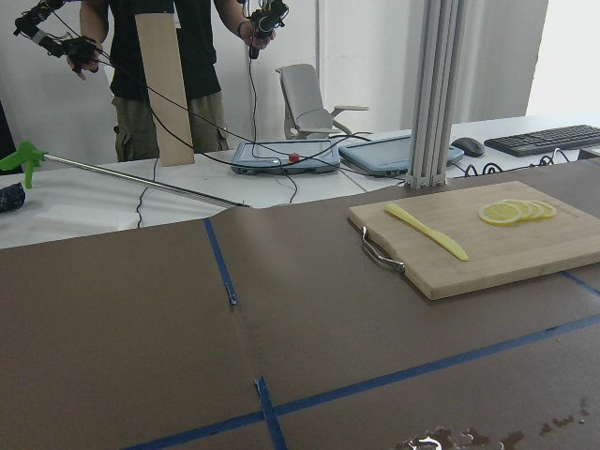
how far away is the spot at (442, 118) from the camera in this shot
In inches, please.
approximately 28.5 inches
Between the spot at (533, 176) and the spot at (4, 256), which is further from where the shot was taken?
the spot at (533, 176)
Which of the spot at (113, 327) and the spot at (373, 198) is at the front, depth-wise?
the spot at (113, 327)
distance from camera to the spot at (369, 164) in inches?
approximately 44.8 inches
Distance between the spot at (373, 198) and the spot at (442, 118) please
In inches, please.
approximately 6.8 inches
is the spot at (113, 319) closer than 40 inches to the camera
yes
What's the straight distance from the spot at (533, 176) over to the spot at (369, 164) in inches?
approximately 16.1 inches
